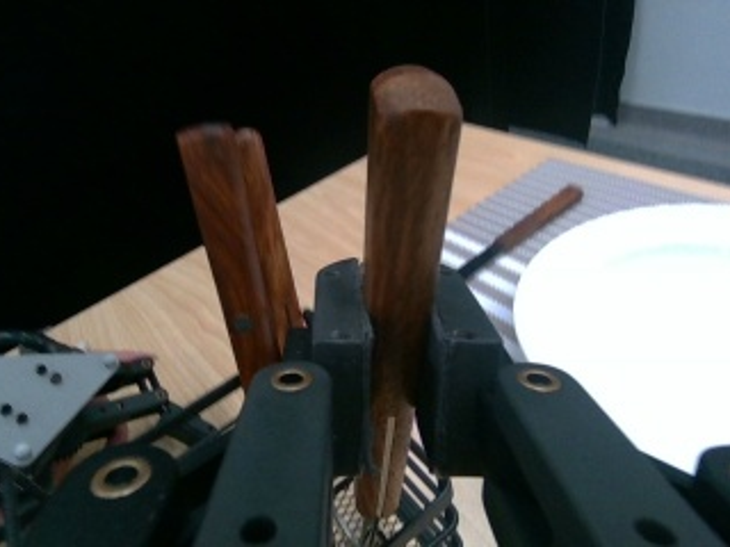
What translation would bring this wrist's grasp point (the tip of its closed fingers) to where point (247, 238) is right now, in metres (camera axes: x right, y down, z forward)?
(-0.039, -0.017, 0.038)

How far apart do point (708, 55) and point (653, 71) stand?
168 millimetres

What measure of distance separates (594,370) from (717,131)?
5.772ft

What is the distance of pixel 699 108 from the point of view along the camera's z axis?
1.650m

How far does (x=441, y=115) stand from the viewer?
0.065m

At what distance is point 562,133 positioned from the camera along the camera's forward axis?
148.1 centimetres

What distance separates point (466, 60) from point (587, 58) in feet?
1.075

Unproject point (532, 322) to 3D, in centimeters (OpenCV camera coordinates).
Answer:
(9.7, 2.9, 29.4)

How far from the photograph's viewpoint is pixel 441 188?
7.1cm

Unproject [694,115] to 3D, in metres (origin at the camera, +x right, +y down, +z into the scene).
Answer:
(1.071, -0.517, 1.657)

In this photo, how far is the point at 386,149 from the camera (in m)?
0.068

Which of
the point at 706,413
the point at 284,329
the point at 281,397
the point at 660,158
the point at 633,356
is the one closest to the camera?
the point at 281,397

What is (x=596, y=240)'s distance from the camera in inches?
13.48

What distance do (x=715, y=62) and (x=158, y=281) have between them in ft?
5.826

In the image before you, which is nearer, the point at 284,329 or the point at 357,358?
the point at 357,358

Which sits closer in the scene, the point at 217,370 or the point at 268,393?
the point at 268,393

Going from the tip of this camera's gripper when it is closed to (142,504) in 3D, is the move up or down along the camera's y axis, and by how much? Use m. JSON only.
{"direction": "down", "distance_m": 0.019}

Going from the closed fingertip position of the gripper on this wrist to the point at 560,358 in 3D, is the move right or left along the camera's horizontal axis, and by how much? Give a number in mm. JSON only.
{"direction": "right", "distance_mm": 103}

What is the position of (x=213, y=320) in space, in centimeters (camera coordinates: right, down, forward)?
(-12.8, 3.9, 41.1)

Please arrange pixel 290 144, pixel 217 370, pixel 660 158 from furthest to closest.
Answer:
1. pixel 660 158
2. pixel 290 144
3. pixel 217 370

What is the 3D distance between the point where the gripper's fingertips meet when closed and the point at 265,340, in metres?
0.062

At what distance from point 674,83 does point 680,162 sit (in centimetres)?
28.9

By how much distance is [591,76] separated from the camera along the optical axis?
1317mm

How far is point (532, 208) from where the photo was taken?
1.448 feet

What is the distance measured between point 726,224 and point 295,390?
359 mm

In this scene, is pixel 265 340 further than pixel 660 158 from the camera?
No

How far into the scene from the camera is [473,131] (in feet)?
1.944
